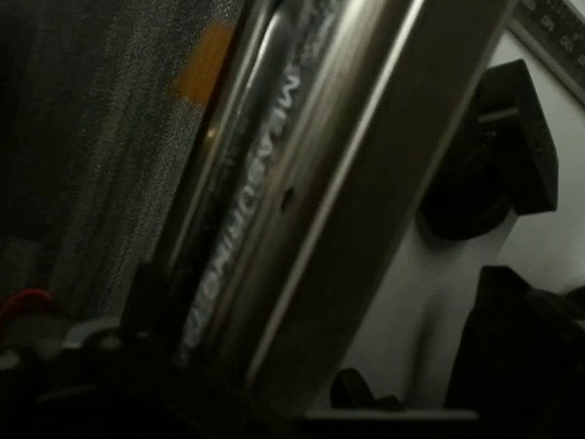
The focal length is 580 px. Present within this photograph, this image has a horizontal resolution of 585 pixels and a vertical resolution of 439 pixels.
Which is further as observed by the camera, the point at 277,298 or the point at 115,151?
the point at 115,151

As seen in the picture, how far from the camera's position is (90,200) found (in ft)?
3.104

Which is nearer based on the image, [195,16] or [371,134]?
[371,134]

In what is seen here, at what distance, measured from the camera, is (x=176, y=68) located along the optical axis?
0.911 metres

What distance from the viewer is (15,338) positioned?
0.965 metres

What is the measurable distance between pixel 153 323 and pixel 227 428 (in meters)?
0.046

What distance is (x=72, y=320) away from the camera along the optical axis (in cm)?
101.4

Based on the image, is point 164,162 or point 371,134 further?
point 164,162

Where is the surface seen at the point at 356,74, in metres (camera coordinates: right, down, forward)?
(0.011, -0.025, 0.101)

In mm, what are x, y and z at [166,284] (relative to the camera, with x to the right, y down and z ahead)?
(-31, 16, 140)

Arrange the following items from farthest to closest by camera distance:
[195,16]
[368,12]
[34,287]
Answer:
[34,287], [195,16], [368,12]

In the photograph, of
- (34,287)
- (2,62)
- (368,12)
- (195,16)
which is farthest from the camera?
(34,287)

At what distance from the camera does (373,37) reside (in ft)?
0.325

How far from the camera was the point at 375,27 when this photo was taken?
99 mm

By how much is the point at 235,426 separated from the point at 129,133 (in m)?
0.896

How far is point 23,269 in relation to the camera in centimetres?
95.3

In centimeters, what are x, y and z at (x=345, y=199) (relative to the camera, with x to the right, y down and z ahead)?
(1.0, -0.4, 10.9)

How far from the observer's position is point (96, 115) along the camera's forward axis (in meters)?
0.895

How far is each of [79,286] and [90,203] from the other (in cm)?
16.3

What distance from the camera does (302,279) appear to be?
0.373 feet

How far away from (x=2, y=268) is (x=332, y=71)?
985 mm

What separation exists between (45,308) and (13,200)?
21.1 cm

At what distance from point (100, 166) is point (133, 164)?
0.054 metres
